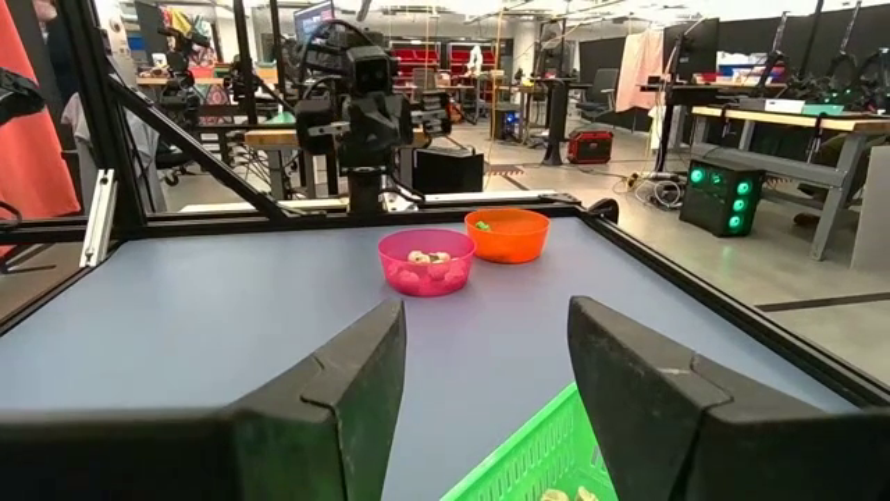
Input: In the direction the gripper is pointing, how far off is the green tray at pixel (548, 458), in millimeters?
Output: 108 millimeters
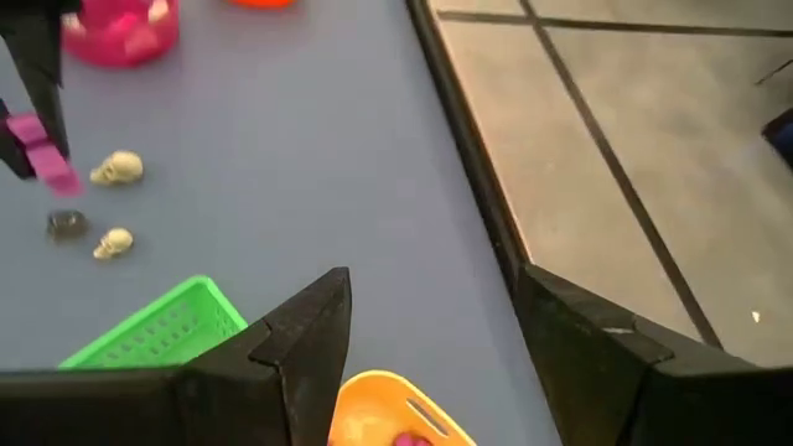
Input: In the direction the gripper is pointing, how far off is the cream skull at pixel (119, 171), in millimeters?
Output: 189 millimeters
